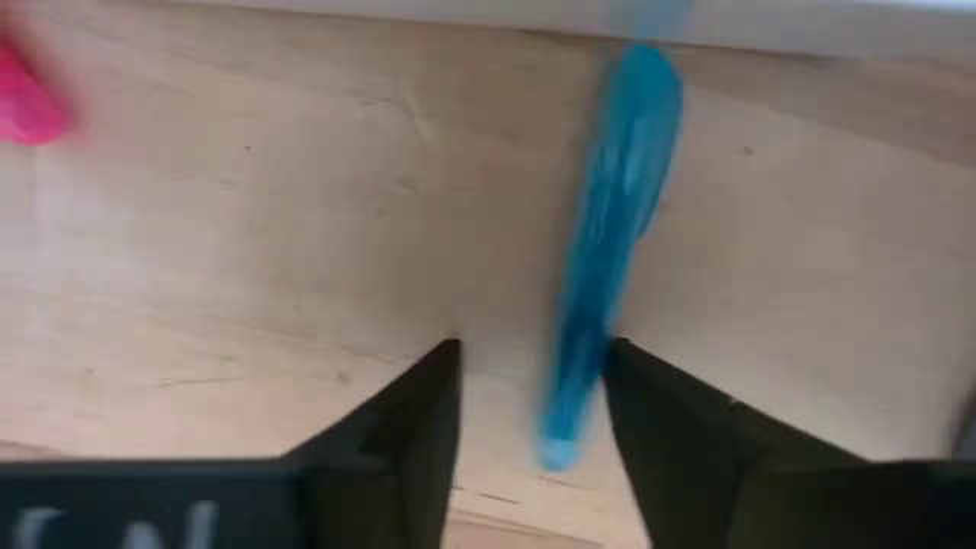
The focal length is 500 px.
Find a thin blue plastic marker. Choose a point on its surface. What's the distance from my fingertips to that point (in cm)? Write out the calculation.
Where the fingertips would meet: pixel (537, 365), depth ≈ 11.0 cm
Thin blue plastic marker: pixel (642, 96), depth ≈ 9.1 cm
Ahead = object depth - fingertip depth = 9.1 - 11.0 = -1.9 cm
Right of the fingertips ≈ 1.8 cm
Down from the fingertips ≈ -5.3 cm
Distance = sqrt(ahead^2 + right^2 + down^2) = sqrt((-1.9)^2 + 1.8^2 + (-5.3)^2) = 5.9 cm
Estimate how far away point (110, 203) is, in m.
0.096
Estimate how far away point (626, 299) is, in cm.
10.6
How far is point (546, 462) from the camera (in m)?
0.118
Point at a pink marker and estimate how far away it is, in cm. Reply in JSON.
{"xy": [32, 115], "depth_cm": 8.8}
